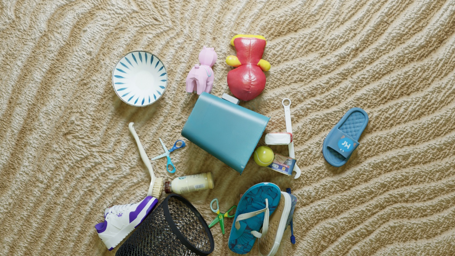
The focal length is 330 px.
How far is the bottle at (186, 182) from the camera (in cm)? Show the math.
Edge pixels: (164, 188), (213, 180)
Real size across the line of sight ~ 16.4 cm
Apparent size = sqrt((213 - 164)**2 + (188 - 180)**2) = 50 px
Depth = focal length * real size / apparent size = 330 * 16.4 / 50 = 108.2 cm
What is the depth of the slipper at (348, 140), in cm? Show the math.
Edge pixels: (364, 110), (327, 162)
Real size across the line of sight ~ 21.0 cm
Apparent size = sqrt((364 - 327)**2 + (162 - 110)**2) = 64 px
Depth = focal length * real size / apparent size = 330 * 21.0 / 64 = 108.3 cm
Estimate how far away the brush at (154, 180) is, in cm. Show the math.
Edge pixels: (133, 122), (154, 197)
Real size across the line of sight ~ 25.8 cm
Apparent size = sqrt((154 - 133)**2 + (197 - 122)**2) = 78 px
Depth = focal length * real size / apparent size = 330 * 25.8 / 78 = 109.2 cm
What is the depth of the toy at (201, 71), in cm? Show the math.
Edge pixels: (208, 47), (198, 95)
Real size across the line of sight ~ 15.5 cm
Apparent size = sqrt((208 - 198)**2 + (95 - 47)**2) = 49 px
Depth = focal length * real size / apparent size = 330 * 15.5 / 49 = 104.4 cm
